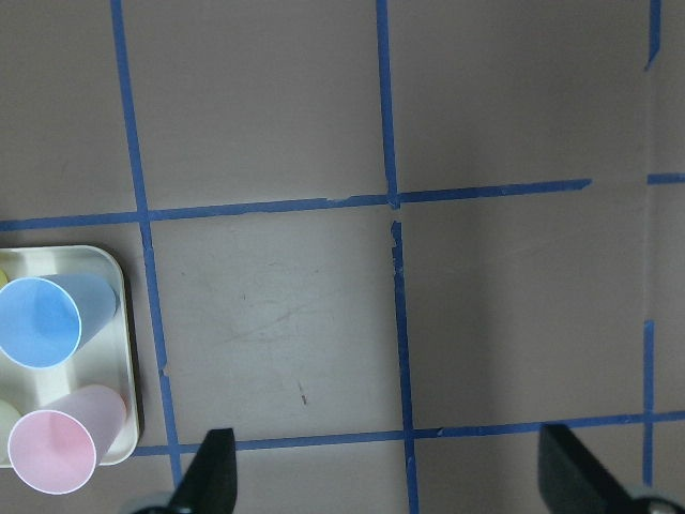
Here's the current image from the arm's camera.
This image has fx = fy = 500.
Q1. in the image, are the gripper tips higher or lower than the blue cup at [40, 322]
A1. lower

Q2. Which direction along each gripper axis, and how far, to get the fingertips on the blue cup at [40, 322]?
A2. left: 29.0 cm; down: 3.2 cm; forward: 28.2 cm

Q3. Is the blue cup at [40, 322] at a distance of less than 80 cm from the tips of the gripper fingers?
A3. yes

